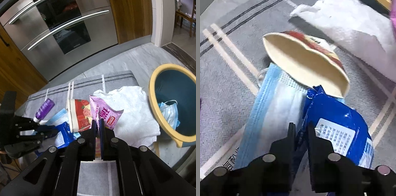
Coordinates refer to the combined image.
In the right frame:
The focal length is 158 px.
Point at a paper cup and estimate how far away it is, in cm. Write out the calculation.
Pixel: (302, 60)
Opposite edges: (264, 34), (349, 88)
Size in pixels = √((349 − 264)² + (88 − 34)²) = 101 px
Real size ≈ 10.5 cm
Distance = focal length × real size ÷ size in pixels = 158 × 10.5 ÷ 101 = 16.4 cm
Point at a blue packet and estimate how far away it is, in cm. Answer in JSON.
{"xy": [338, 124], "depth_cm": 12.8}
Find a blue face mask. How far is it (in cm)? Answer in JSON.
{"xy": [274, 106], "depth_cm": 14.5}
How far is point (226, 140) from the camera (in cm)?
15.5
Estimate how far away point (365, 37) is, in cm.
19.2
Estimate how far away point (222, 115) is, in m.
0.163
